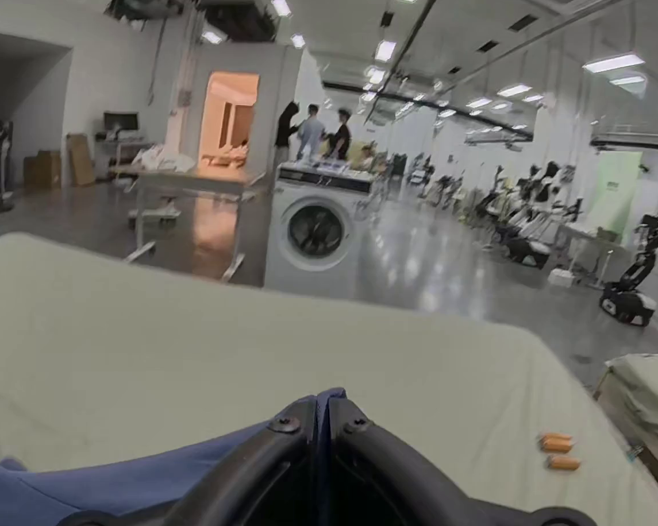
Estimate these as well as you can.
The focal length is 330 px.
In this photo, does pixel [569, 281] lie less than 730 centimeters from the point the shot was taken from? Yes.
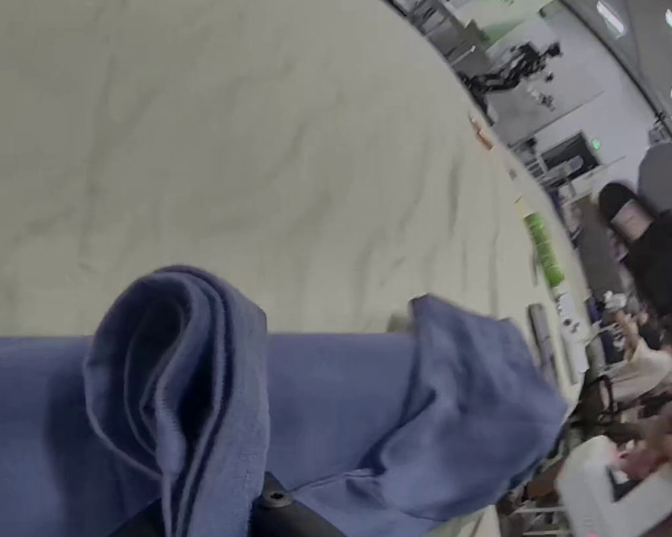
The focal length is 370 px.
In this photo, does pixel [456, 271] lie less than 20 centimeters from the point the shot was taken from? No.
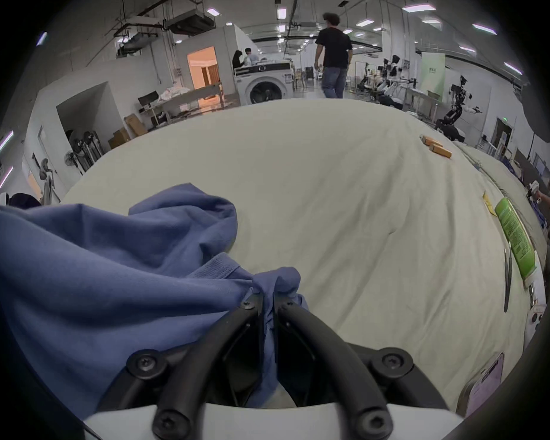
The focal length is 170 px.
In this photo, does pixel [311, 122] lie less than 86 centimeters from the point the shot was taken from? Yes.
